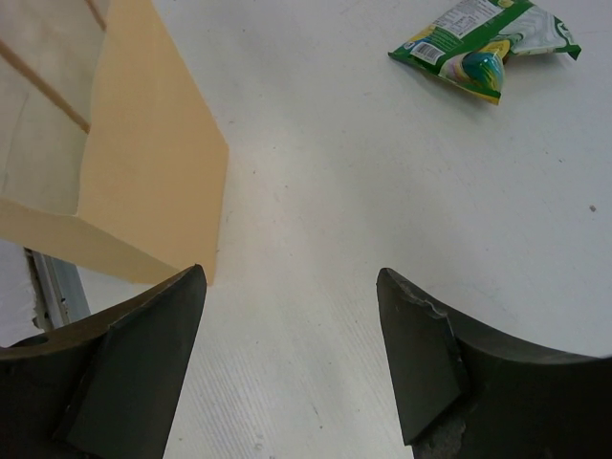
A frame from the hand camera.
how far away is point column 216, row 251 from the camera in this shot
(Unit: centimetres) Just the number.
36.5
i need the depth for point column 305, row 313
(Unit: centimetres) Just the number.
34.5
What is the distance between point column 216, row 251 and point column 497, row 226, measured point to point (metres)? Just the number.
0.274
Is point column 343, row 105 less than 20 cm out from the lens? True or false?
False
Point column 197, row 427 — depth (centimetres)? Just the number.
32.1
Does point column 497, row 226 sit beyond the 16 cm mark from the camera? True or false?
True
